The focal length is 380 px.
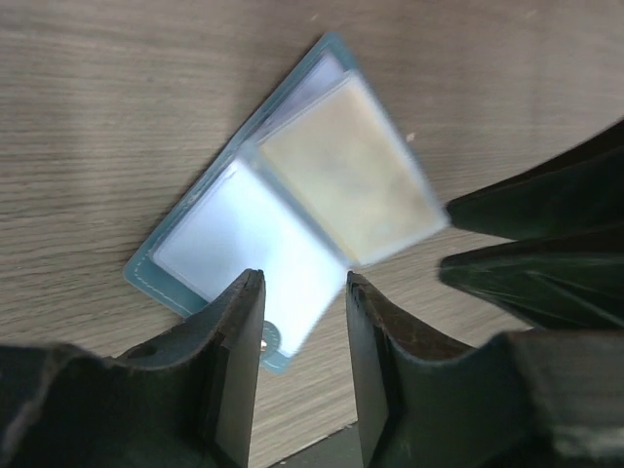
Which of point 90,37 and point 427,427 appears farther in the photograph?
point 90,37

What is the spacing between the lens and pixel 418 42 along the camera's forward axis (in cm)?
24.2

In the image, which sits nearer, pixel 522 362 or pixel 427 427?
pixel 522 362

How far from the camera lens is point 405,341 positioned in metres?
0.079

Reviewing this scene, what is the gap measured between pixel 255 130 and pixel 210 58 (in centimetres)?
3.7

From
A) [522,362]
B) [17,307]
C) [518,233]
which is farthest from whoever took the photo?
[518,233]

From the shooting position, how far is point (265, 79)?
18.7 cm

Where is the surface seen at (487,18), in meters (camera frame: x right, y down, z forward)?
(0.127, -0.159, 0.277)

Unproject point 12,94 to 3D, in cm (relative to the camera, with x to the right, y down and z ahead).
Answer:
(-10.7, -5.0, 13.4)

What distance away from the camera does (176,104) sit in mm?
166

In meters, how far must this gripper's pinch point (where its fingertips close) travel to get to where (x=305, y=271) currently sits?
0.057

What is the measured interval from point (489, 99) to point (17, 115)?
29.6 centimetres

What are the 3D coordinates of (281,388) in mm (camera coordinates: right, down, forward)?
(-18, 88, 220)

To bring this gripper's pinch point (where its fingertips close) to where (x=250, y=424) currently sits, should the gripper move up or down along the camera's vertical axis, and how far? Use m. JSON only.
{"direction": "down", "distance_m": 0.037}

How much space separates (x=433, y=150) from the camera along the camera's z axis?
26.5cm

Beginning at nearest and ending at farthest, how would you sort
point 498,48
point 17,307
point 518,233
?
point 17,307 → point 518,233 → point 498,48

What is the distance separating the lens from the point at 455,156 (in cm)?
28.0

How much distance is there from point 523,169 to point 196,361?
351mm

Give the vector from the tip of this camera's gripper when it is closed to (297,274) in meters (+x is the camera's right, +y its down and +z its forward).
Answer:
(-0.005, 0.002, 0.055)

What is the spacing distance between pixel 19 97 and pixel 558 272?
0.207 meters

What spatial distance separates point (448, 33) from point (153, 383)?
0.932 ft

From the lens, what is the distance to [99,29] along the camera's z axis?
146 mm

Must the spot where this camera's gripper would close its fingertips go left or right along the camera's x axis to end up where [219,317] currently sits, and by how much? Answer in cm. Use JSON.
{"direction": "left", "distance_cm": 2.0}

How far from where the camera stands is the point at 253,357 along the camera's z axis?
0.117m

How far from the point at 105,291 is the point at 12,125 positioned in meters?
0.071

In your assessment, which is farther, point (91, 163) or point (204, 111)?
point (204, 111)

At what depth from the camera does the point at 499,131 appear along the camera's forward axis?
0.307 metres
